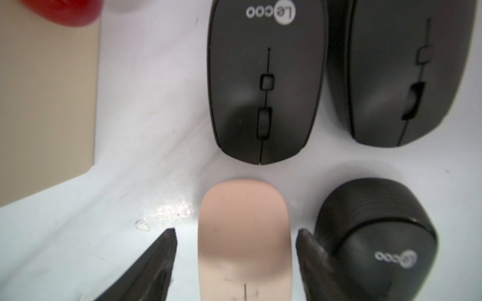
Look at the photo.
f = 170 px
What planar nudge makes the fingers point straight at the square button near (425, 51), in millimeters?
83 millimeters right; 89 millimeters up.
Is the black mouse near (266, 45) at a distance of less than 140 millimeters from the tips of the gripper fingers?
Yep.
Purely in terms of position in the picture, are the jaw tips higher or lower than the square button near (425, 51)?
Lower.
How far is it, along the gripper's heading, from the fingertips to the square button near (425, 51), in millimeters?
21 millimeters.
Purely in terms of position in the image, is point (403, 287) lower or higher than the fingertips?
Lower.
